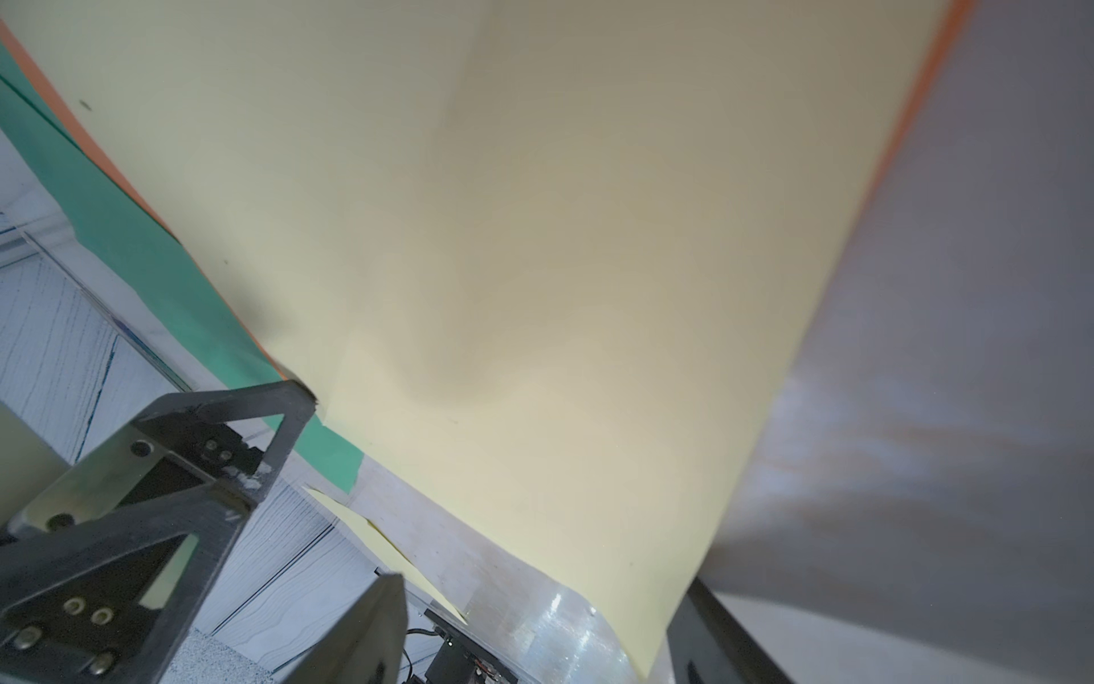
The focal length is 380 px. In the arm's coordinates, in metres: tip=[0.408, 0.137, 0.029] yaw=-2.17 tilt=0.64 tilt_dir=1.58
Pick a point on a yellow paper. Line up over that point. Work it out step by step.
Yellow paper: pixel (514, 212)
Going straight down, the gripper lands at: (578, 510)
Offset right in the image: about -0.016 m
Offset up in the image: about 0.077 m
Image right, in the arm's axes = (cos(yaw), sin(yaw)) = (cos(-2.17), sin(-2.17)) = (-0.564, -0.826)
Image up, in the arm's axes = (-sin(yaw), cos(yaw)) = (0.826, -0.564)
Move = offset right * image right + offset up * image up = -0.016 * (-0.564, -0.826) + 0.077 * (0.826, -0.564) = (0.073, -0.030) m
New position = tip + move = (0.408, 0.137) + (0.073, -0.030) = (0.481, 0.107) m
Distance to move = sqrt(0.073^2 + (-0.030)^2) = 0.079 m
Already lined up (within 0.02 m)? 0.079 >= 0.02, so no
